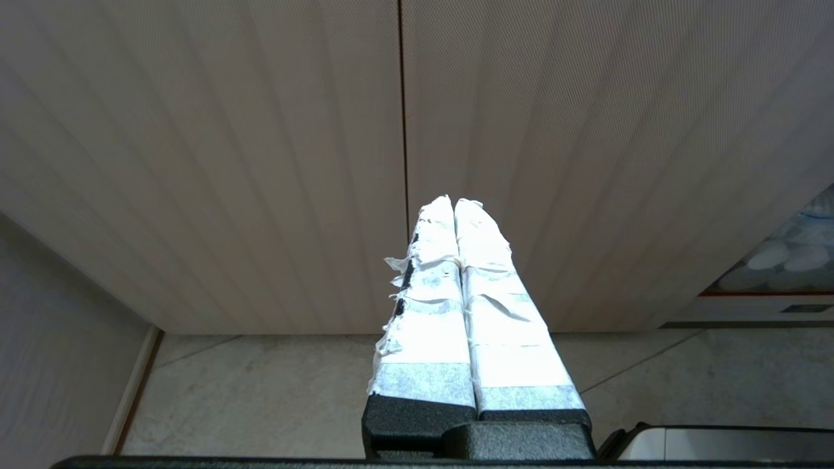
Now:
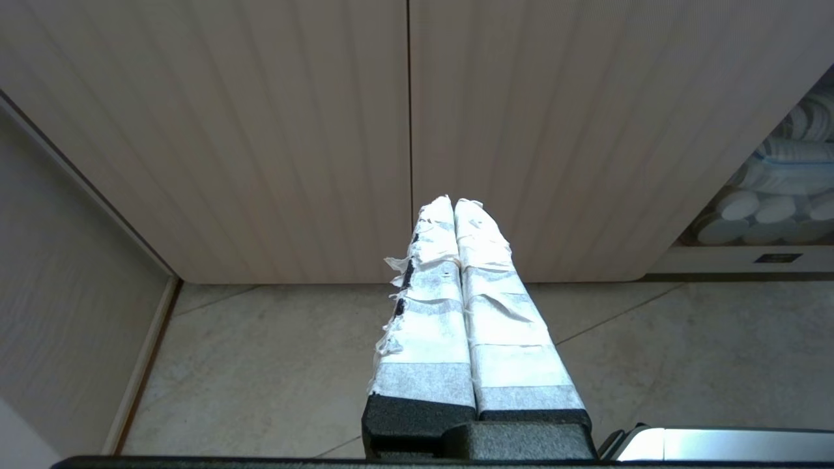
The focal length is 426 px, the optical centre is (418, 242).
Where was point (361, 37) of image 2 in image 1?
[348, 106]
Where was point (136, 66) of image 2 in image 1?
[88, 134]
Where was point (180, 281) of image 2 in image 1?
[161, 331]
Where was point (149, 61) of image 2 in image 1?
[102, 129]
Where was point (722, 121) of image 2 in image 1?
[764, 186]
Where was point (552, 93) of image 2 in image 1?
[571, 161]
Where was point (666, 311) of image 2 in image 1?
[684, 361]
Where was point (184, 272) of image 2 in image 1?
[165, 323]
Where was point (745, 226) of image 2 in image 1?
[771, 273]
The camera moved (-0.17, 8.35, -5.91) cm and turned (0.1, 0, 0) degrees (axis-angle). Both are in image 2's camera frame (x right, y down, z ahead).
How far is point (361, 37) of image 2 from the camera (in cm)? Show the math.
Match in image 1: (348, 106)
Lens distortion: small
Without the rotation = (348, 106) rotated by (-0.1, 0, 0) degrees = (348, 107)
Shift in y = 107 − 37 = 70 px
Pixels from centre = 107 − 242 = -135 px
Depth = (focal length × move down − pixels from centre × move ahead) / shift = (426 × 8.35 − (-135) × (-5.91)) / 70 = (3557.1 − 797.85) / 70 = 2759.25 / 70 = 39.4 cm
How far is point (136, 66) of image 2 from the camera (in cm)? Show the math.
Match in image 1: (88, 134)
Lens distortion: small
Without the rotation = (88, 134) rotated by (-0.1, 0, 0) degrees = (88, 135)
Shift in y = 135 − 66 = 69 px
Pixels from centre = 135 − 242 = -107 px
Depth = (focal length × move down − pixels from centre × move ahead) / shift = (426 × 8.35 − (-107) × (-5.91)) / 69 = (3557.1 − 632.37) / 69 = 2924.73 / 69 = 42.4 cm
